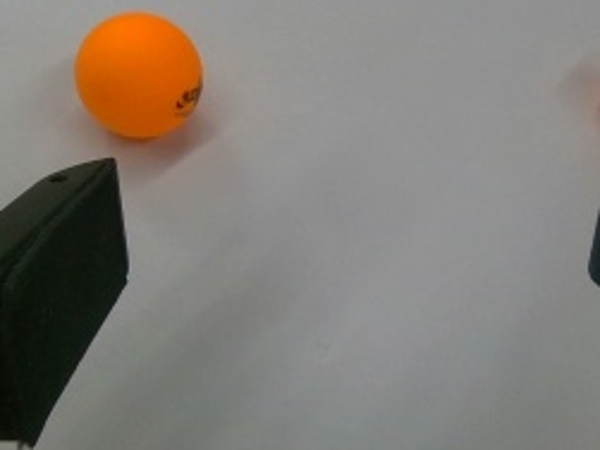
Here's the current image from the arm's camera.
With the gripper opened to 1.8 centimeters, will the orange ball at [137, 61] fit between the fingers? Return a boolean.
false
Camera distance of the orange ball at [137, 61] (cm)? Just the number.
15.6
